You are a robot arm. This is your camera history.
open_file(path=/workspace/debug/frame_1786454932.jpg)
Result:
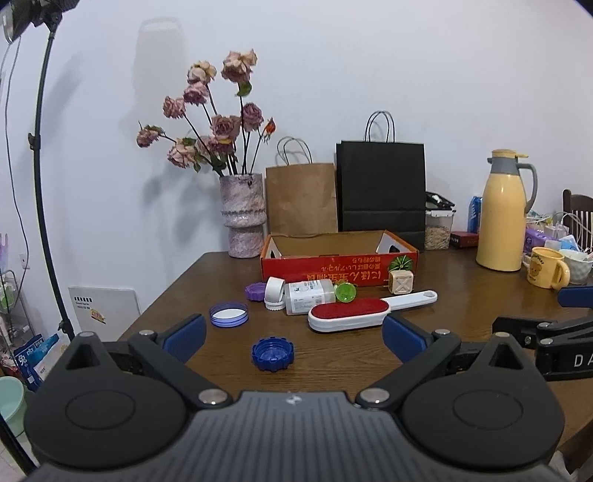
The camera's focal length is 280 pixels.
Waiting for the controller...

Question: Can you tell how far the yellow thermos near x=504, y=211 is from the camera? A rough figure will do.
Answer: About 55 cm.

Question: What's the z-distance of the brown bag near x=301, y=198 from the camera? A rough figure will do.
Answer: 81 cm from the camera.

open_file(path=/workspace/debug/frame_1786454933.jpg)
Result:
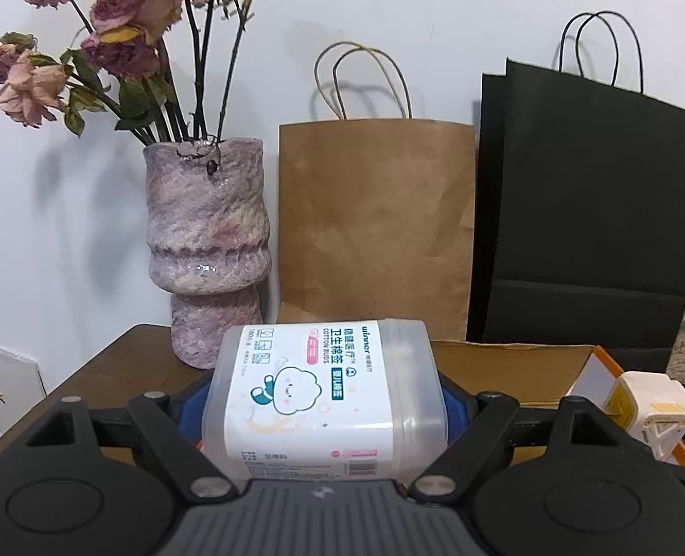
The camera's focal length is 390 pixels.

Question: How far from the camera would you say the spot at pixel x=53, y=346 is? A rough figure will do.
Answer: About 59 cm.

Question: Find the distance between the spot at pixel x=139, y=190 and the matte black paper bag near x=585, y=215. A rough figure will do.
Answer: I get 54 cm.

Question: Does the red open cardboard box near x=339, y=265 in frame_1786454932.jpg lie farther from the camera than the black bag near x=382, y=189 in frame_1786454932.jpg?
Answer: no

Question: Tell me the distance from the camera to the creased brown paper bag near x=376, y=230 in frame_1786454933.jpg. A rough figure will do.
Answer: Maybe 38 cm.

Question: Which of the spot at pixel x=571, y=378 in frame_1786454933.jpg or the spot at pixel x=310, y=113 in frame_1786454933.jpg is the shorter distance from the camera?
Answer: The spot at pixel x=571, y=378 in frame_1786454933.jpg is the nearer one.

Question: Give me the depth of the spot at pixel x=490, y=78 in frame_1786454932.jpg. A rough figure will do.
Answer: Depth: 73 cm.

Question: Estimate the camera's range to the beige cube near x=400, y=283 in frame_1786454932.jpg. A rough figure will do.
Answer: 51 cm or so.

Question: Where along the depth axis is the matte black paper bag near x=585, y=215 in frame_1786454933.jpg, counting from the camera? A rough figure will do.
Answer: 31 cm from the camera.

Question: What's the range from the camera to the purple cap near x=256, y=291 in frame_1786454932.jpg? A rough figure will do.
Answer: It's roughly 52 cm from the lens.

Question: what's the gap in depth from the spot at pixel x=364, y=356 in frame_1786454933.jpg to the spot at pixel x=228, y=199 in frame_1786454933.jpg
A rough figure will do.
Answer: Roughly 23 cm farther from the camera.

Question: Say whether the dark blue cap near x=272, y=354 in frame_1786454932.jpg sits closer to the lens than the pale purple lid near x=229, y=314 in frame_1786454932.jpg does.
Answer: yes

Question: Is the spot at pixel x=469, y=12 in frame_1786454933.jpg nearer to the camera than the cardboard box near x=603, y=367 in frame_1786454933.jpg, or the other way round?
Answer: That's the cardboard box near x=603, y=367 in frame_1786454933.jpg.

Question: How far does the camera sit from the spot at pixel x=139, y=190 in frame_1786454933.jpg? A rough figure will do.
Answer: 47 cm from the camera.

